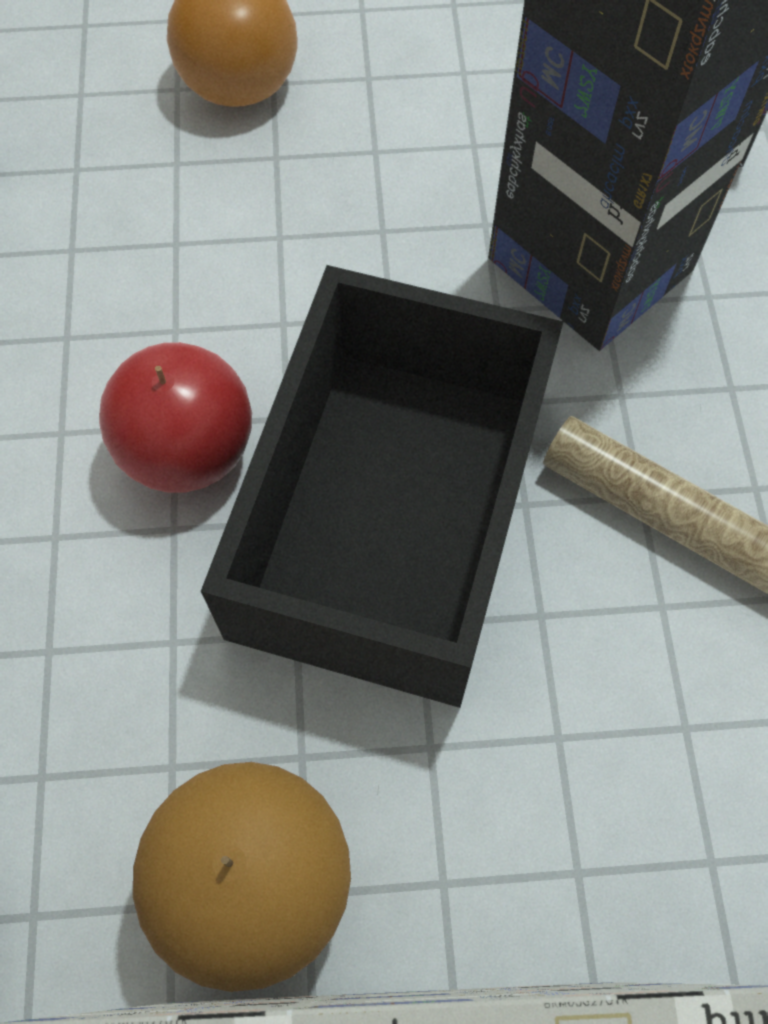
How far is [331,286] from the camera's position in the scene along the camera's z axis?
44.0 centimetres

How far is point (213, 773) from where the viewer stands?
0.365m

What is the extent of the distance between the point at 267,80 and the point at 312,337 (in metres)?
0.182

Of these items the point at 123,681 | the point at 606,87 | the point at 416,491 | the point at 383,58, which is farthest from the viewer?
the point at 383,58

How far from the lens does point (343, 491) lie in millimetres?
465

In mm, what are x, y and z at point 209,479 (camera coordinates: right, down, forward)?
(-74, -14, 442)

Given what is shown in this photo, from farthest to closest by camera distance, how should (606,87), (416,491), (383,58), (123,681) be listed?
(383,58) > (416,491) > (123,681) > (606,87)

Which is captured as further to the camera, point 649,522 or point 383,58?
point 383,58

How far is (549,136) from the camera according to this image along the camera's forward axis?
1.385 ft

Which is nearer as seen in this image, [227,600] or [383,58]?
[227,600]

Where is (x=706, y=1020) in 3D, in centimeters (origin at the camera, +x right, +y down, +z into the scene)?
(6.2, 9.8, 20.2)

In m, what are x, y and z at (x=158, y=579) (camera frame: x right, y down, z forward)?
(-0.098, 0.029, 0.452)

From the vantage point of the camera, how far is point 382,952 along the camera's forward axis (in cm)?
39.1

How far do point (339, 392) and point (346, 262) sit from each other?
3.02 inches

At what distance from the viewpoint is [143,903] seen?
346 millimetres

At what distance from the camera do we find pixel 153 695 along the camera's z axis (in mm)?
431

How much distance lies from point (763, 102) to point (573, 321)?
0.411ft

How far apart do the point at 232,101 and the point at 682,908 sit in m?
0.434

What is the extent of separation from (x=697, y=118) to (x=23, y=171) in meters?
0.347

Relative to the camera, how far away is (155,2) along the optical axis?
23.39 inches

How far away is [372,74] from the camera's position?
571mm

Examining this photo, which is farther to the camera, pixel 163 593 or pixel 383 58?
pixel 383 58

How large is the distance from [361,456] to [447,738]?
13.2 cm
